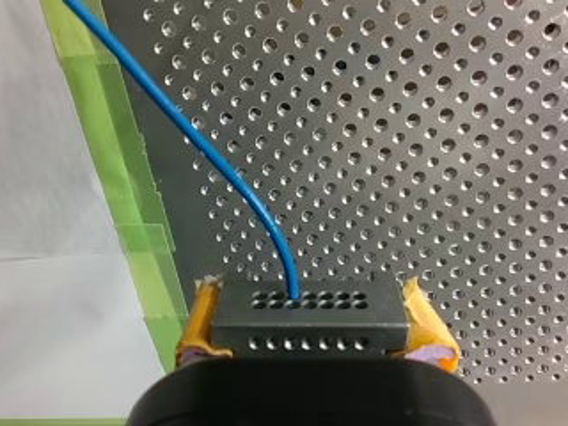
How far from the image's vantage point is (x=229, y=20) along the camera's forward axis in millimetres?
328

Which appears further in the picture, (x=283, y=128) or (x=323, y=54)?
(x=283, y=128)

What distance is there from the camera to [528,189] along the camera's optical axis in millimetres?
348

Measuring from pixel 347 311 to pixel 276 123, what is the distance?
259 millimetres

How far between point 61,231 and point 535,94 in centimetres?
36.0

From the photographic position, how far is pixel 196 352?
0.372ft

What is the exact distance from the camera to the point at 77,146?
39.1cm

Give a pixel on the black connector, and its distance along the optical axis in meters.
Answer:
(311,313), 0.112 meters

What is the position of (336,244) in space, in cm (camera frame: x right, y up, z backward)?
(3.9, -2.3, -39.3)

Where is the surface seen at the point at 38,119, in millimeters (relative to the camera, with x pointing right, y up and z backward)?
(-175, 66, -389)

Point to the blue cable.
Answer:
(213,160)

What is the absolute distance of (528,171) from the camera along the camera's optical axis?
343 millimetres

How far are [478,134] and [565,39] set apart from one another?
0.227 ft

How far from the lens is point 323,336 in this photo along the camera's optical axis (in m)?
0.109

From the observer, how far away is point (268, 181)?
376 millimetres

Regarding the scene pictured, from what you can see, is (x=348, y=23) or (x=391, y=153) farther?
(x=391, y=153)

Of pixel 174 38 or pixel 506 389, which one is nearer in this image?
pixel 174 38

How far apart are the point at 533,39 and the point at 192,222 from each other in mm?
256

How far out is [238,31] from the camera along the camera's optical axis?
330 mm
